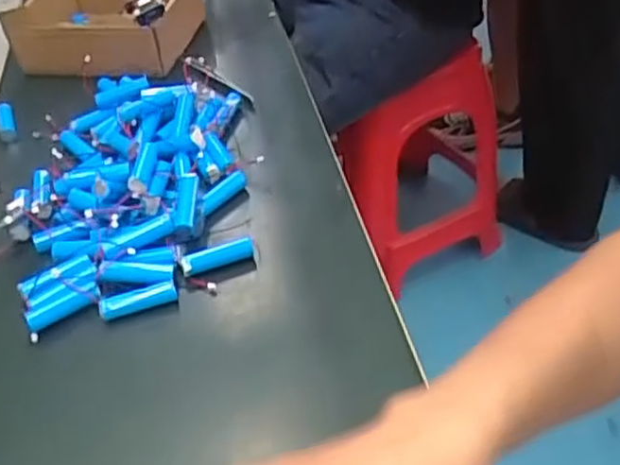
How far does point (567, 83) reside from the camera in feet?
3.960

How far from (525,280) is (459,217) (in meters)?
0.205

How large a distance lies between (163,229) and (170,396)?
0.136 meters

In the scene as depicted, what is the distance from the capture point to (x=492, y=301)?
1408 mm

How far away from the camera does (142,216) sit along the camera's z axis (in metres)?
0.501

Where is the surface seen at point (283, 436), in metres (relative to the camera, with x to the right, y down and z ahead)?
(-0.022, 0.167, 0.569)

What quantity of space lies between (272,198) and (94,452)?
9.06 inches

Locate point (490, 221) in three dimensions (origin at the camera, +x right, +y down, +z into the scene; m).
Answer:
(0.358, -0.021, 1.394)

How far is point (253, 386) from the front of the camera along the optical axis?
561 mm

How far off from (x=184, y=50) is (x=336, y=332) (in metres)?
0.370

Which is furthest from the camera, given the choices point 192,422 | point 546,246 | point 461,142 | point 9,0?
point 461,142

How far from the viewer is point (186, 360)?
1.743 ft

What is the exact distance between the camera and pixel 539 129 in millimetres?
1278

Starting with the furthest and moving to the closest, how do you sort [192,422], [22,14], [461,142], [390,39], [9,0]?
1. [461,142]
2. [390,39]
3. [9,0]
4. [22,14]
5. [192,422]

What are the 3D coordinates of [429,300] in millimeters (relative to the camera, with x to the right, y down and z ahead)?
(231, 131, 1361)

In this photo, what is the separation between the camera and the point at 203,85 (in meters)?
0.635

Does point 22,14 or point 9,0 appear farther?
point 9,0

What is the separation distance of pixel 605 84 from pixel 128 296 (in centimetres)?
106.5

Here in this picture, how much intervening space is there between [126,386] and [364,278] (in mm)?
209

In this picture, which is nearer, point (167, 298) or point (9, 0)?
point (167, 298)

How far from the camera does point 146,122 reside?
581 mm

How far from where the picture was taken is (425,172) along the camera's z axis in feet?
5.264

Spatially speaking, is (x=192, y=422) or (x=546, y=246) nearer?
(x=192, y=422)
